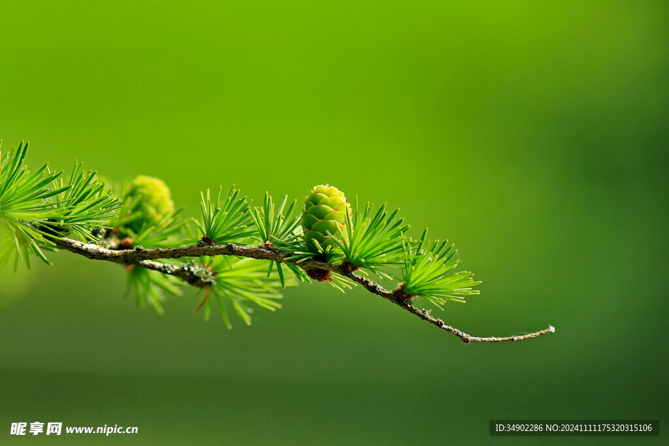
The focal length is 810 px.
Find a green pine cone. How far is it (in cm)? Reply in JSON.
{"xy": [325, 215], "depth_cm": 30.3}
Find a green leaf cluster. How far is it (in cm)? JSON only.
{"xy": [436, 273], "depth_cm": 30.1}
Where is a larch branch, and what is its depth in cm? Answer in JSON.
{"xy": [261, 254], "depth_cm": 29.2}
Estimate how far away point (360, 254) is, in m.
0.292
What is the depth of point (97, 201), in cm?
31.7
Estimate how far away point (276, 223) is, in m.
0.321
